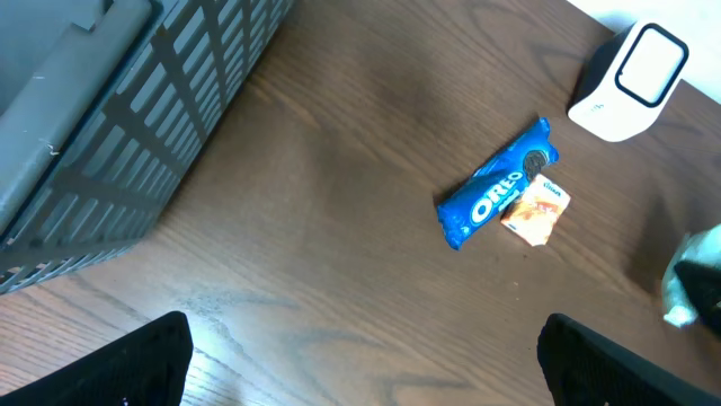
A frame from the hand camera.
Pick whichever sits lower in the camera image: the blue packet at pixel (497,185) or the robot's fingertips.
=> the robot's fingertips
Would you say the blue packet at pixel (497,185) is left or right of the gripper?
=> right
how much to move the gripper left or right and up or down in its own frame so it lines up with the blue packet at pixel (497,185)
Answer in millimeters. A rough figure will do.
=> 151 mm to the right, 89 mm down
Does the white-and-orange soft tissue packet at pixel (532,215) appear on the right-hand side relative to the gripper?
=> yes
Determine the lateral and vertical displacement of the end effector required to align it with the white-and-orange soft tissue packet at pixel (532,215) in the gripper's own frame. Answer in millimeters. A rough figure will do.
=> 196 mm to the right, 126 mm down
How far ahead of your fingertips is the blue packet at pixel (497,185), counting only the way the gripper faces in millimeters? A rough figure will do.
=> about 307 mm
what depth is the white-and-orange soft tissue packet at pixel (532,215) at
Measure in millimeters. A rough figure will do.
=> about 422 mm
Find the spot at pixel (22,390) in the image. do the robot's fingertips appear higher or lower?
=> higher
